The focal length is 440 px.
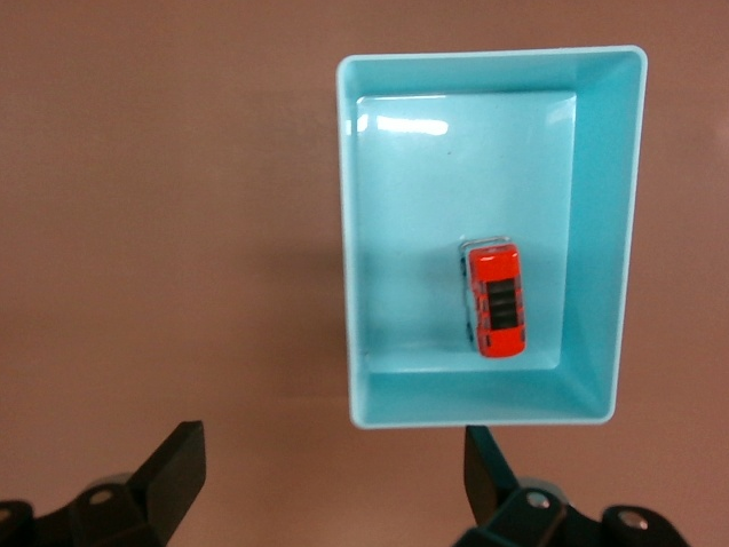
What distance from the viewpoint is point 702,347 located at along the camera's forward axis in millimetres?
482

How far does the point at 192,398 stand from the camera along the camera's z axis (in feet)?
1.67

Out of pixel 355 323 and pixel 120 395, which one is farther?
pixel 120 395

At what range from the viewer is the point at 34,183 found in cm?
46.3

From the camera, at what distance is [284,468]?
52.4cm

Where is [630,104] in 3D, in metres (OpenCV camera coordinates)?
(0.213, -0.136, 0.352)

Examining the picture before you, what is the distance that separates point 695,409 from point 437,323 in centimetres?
31.4

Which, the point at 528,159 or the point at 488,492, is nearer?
the point at 488,492

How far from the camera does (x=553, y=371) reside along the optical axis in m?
0.49

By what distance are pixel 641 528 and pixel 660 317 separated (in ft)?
1.53

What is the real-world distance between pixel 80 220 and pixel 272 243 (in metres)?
0.21

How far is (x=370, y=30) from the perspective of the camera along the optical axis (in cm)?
42.7

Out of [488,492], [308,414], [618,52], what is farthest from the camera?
[308,414]

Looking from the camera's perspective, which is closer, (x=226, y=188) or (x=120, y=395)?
(x=226, y=188)

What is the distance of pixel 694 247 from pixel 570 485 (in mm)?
305

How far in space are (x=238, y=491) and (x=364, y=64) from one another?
19.30 inches

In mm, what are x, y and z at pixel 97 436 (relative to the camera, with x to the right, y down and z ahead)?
(-316, 193, 521)

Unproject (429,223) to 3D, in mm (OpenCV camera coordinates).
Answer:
(68, -52, 465)

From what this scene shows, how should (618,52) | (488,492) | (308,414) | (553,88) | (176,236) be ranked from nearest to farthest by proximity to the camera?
1. (488,492)
2. (618,52)
3. (553,88)
4. (176,236)
5. (308,414)

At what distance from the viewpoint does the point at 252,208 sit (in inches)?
18.26

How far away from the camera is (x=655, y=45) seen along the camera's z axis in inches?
16.67

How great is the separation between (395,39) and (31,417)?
0.58m

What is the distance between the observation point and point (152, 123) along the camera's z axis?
449 mm
